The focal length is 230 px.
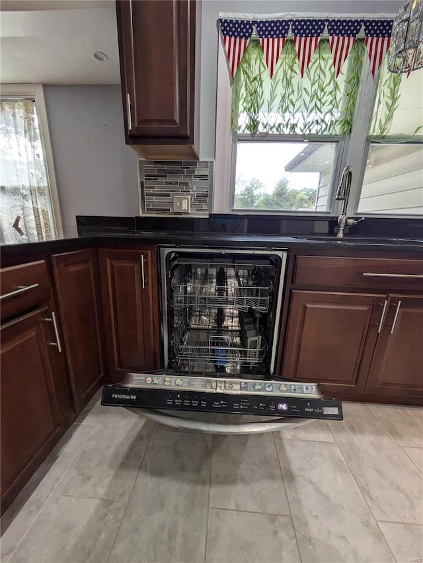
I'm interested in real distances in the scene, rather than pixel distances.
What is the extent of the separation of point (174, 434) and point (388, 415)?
1169 mm

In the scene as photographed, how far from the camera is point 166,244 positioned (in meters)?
1.08

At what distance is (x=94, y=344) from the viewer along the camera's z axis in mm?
1216

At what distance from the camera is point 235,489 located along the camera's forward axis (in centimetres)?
89

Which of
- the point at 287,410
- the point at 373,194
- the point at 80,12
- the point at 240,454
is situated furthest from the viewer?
the point at 373,194

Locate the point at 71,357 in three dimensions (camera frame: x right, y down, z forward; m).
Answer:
(-0.64, 0.35, 1.03)

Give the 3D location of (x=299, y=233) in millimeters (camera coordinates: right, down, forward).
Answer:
(613, -335, 1589)

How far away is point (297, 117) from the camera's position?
1.47 m

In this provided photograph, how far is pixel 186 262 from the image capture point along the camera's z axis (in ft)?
3.65

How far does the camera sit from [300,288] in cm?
113

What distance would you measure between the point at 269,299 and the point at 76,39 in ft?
6.32

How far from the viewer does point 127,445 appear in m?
1.05

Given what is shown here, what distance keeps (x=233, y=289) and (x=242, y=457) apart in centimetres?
79

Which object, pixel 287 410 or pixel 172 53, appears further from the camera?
pixel 172 53

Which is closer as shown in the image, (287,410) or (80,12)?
(287,410)

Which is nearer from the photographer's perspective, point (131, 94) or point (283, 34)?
point (131, 94)

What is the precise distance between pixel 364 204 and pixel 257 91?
1062 millimetres

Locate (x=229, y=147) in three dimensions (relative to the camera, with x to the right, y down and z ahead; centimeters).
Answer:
(13, -92, 157)

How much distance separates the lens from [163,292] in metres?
1.15

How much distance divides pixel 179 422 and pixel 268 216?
1.33 m

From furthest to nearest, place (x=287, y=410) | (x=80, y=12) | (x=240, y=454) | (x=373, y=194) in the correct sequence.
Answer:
(x=373, y=194) → (x=80, y=12) → (x=240, y=454) → (x=287, y=410)

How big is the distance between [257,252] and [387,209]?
1.27 m

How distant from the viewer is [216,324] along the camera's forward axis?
133 cm
